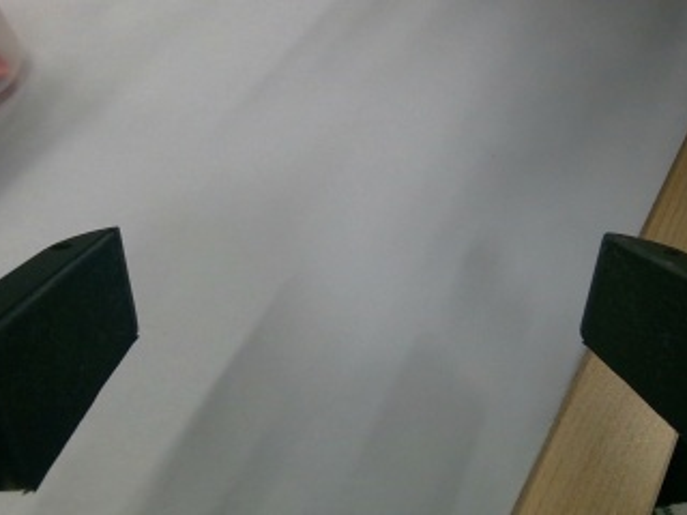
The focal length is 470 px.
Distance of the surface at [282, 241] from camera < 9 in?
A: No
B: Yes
B

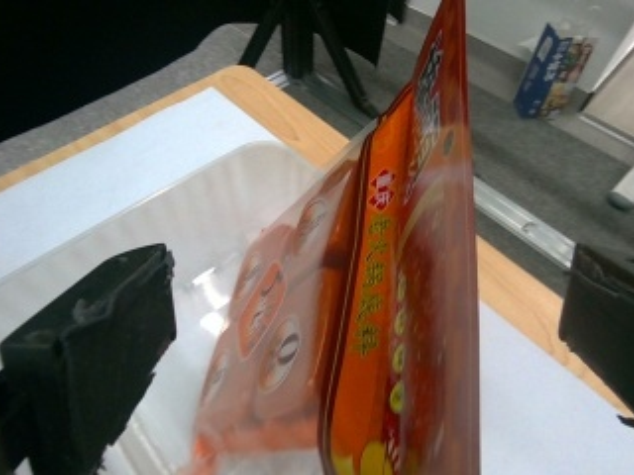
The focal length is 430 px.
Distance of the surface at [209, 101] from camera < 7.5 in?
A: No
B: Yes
A

